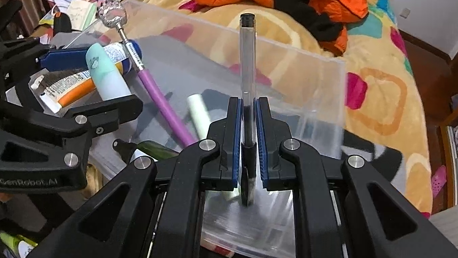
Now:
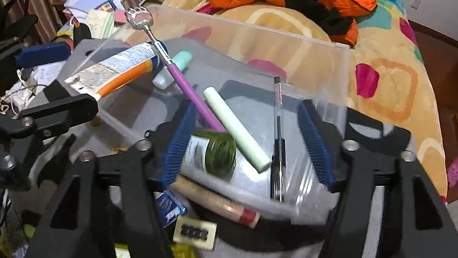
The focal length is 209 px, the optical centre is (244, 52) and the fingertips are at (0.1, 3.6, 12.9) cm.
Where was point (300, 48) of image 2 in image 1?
[284, 58]
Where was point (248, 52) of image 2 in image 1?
[231, 56]
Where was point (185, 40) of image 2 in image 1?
[165, 39]
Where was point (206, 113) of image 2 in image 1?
[179, 127]
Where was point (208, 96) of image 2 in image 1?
[192, 104]
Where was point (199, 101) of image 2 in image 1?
[171, 113]
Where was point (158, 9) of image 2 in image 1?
[135, 6]
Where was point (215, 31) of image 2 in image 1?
[197, 31]
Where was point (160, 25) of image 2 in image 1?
[141, 20]
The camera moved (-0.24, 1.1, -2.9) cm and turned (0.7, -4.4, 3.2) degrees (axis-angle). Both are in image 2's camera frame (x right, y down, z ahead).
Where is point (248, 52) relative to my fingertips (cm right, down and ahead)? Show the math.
Same point in image 1: (231, 56)
Lens distortion: small
Corrected for the turn = (231, 56) rotated by (-0.7, 4.4, -3.2) degrees = (247, 59)
Parallax in y = 59 - 52 = 7 px, too small to triangulate
Depth by eye ≈ 24.1 cm
Right of the camera = (x - centre x) × depth / focal length = (248 - 244) × 24.1 / 209 = 0.5 cm
Down from the camera = (y - centre y) × depth / focal length = (52 - 52) × 24.1 / 209 = 0.0 cm
Offset = (right, down, depth) - fingertips = (0.5, 0.0, 24.1) - (0.1, 3.6, 12.9) = (0.4, -3.6, 11.2) cm
Between the fingers? no
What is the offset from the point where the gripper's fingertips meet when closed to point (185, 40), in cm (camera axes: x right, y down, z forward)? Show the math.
Same point in image 1: (165, 39)
Lens distortion: small
Corrected for the turn = (165, 39) rotated by (-0.7, 4.4, -3.2) degrees = (182, 46)
Parallax in y = 46 - 40 = 6 px, too small to triangulate
Depth by eye ≈ 27.0 cm
Right of the camera ≈ -7.8 cm
Down from the camera ≈ -1.6 cm
Offset = (right, down, depth) - fingertips = (-7.8, -1.6, 27.0) - (0.1, 3.6, 12.9) = (-7.9, -5.2, 14.1) cm
Between the fingers? no
